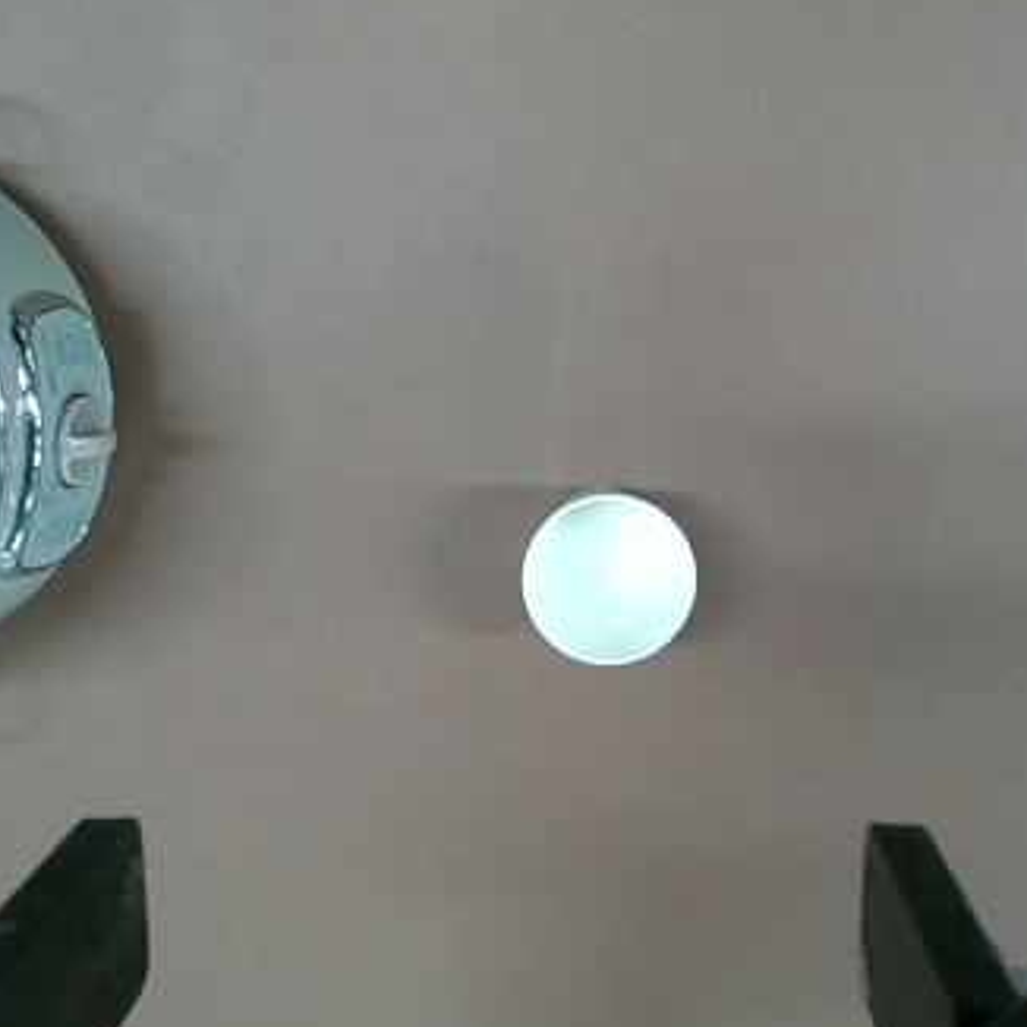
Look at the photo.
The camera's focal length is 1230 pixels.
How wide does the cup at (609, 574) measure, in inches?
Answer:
Approx. 3.1 inches
